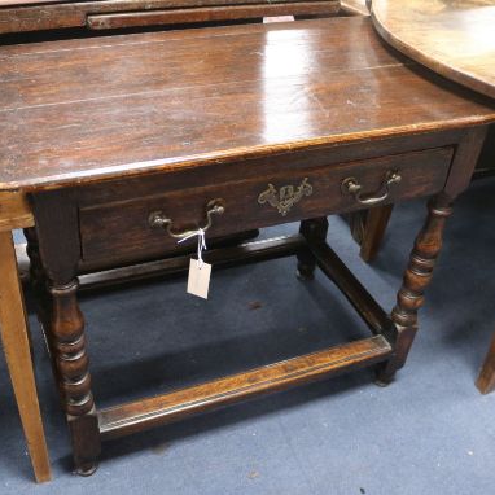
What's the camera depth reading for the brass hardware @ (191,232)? The estimated depth of the brass hardware @ (191,232) from the camera is 4.3 feet.
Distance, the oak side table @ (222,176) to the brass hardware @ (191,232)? The oak side table @ (222,176) and the brass hardware @ (191,232) sit about 0.3 feet from each other.
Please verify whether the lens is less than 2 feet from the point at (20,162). Nope
